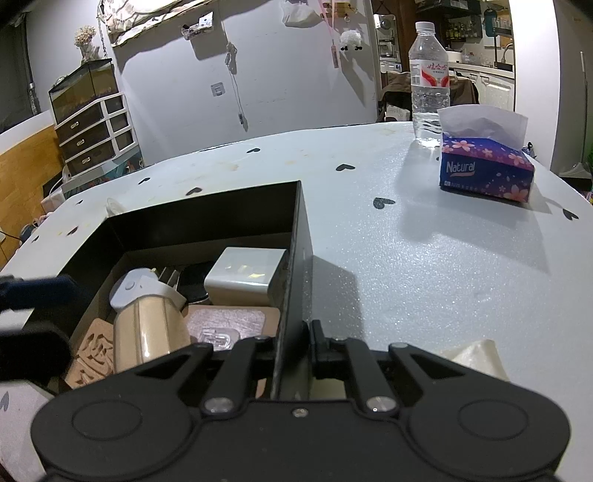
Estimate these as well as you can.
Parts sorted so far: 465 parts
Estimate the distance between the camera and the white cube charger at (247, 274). Roughly 0.181 m from the viewpoint.
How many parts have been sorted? 465 parts have been sorted so far.
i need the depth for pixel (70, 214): 0.491 m, roughly.
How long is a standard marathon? About 42.2 kilometres.
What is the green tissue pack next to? It's purple and blue, not green; it's by a bottle.
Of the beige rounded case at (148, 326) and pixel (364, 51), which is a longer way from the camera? I'd go with pixel (364, 51).
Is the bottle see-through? Yes, the bottle is clear.
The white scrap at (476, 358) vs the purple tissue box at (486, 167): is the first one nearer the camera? Yes.
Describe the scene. A dark open box holding several small items sits on a white table decorated with dark hearts, with a black gripper in the foreground. Other things stand further back on the table. Behind it are a pale wall, a drawer unit and a kitchen area.
